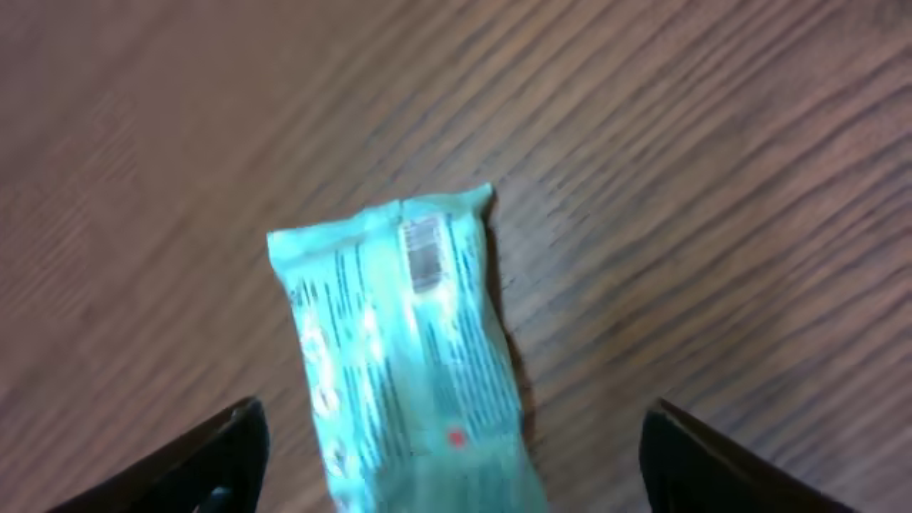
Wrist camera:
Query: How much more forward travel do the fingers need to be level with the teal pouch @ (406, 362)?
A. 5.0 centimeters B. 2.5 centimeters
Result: A
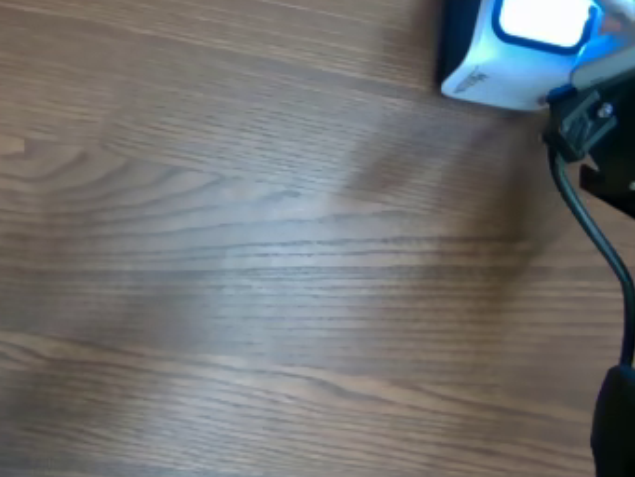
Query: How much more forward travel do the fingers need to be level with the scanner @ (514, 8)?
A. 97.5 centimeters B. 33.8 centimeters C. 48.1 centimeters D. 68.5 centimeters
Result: B
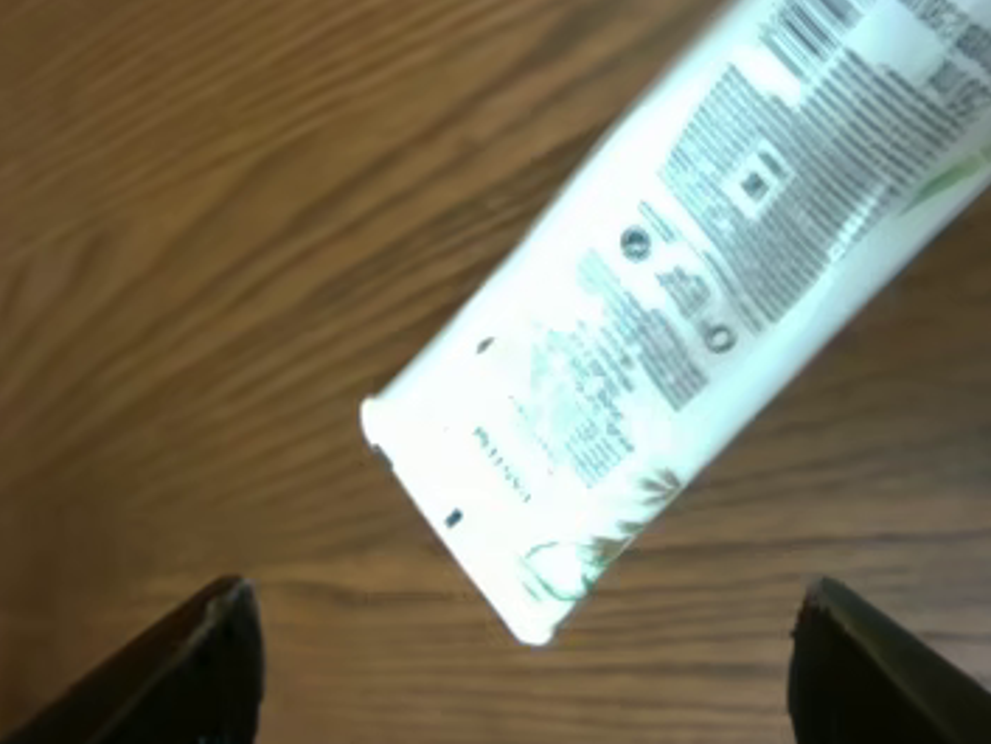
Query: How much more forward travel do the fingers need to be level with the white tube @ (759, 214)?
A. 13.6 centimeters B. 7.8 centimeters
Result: B
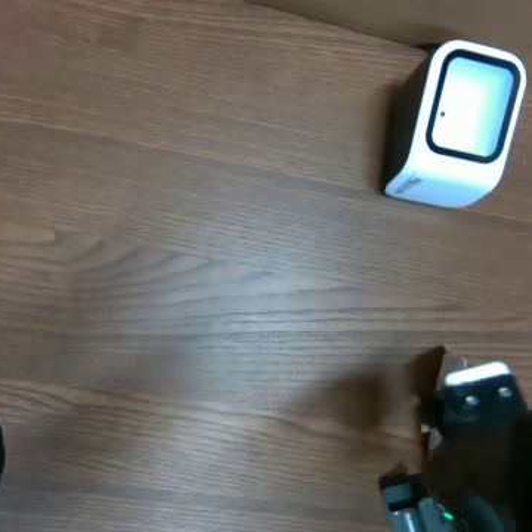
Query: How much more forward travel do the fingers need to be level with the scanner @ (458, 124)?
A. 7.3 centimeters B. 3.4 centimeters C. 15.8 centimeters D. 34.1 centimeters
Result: D
